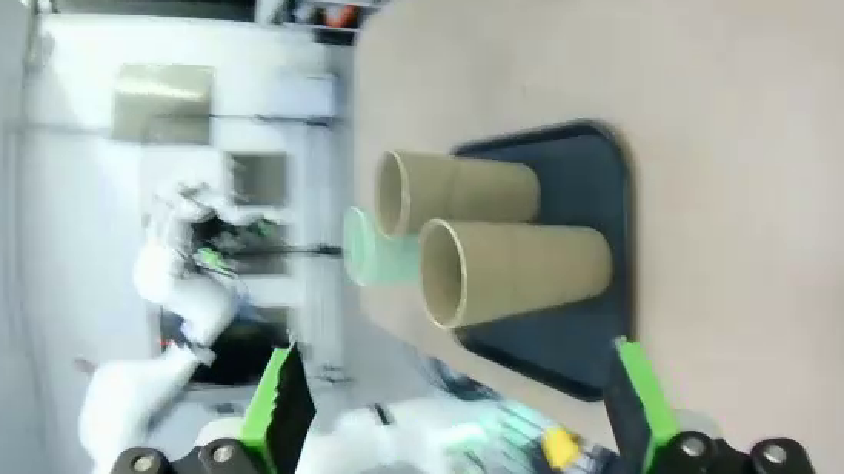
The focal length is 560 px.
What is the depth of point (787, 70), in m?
0.328
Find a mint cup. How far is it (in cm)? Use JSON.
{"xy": [375, 257], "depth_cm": 59.8}
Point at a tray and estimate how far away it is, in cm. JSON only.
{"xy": [554, 345], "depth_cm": 56.3}
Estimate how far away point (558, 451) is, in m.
0.760
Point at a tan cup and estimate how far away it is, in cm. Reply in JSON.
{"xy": [485, 273], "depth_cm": 41.5}
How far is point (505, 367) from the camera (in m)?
0.632
